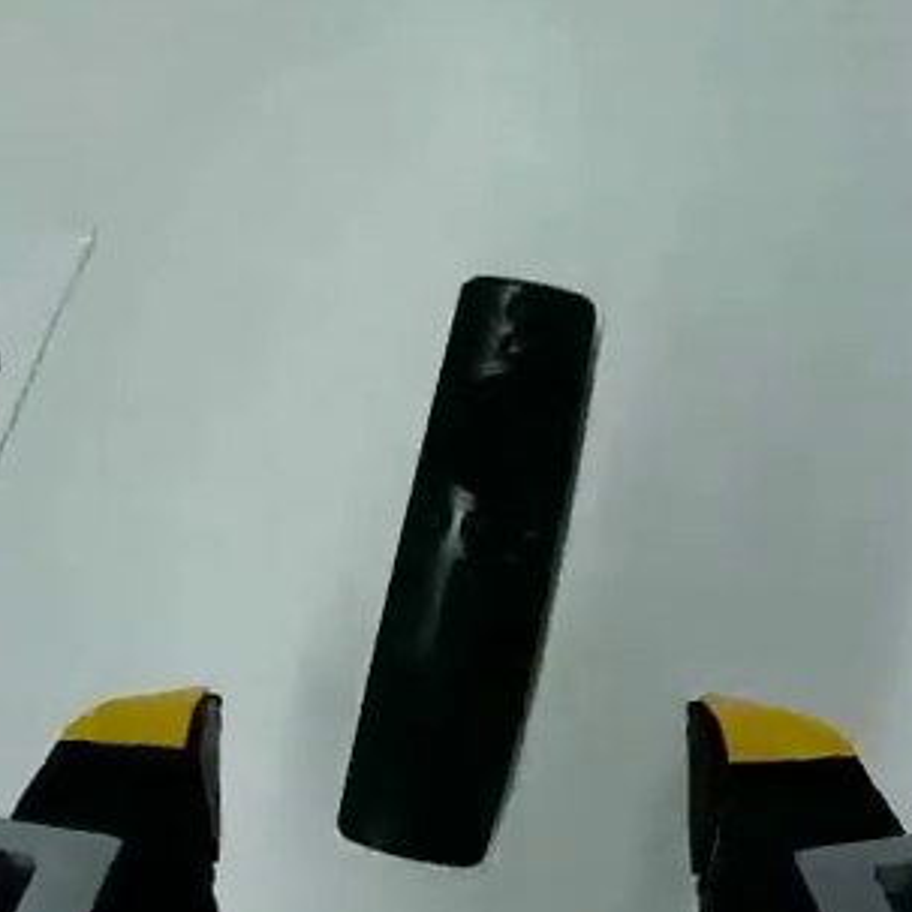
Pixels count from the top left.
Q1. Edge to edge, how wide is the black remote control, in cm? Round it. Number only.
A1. 4

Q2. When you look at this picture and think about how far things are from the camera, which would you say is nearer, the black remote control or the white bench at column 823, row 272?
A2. black remote control

